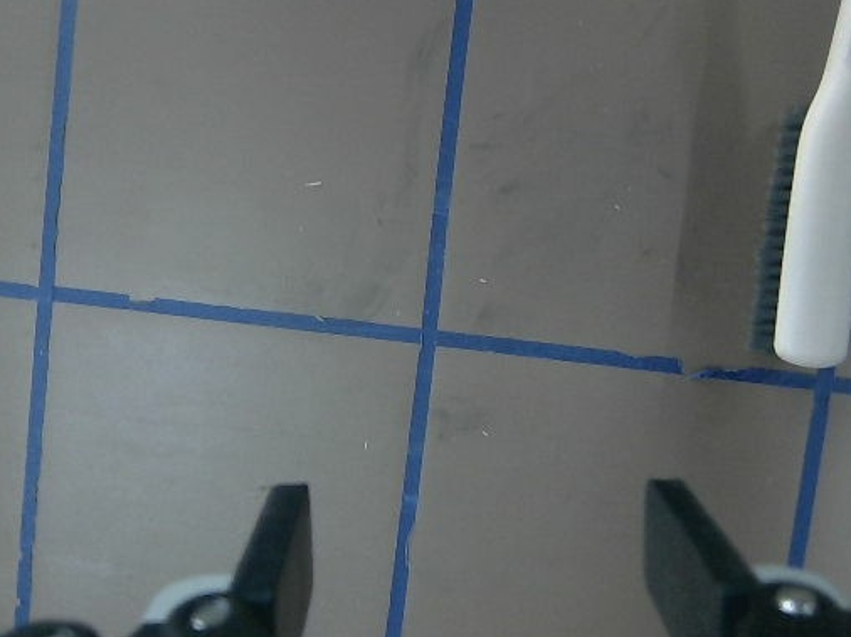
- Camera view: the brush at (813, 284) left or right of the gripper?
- Right.
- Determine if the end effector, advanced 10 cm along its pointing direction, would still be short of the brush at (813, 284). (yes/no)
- Yes.
